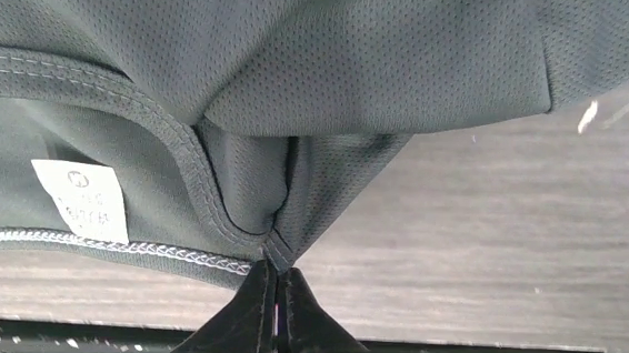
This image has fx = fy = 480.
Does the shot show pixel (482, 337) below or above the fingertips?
Pixel (482, 337) appears below the fingertips in the shot.
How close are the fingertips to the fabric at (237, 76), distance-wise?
It's 6.3 cm.
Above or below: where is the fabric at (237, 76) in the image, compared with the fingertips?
In the image, the fabric at (237, 76) is above the fingertips.
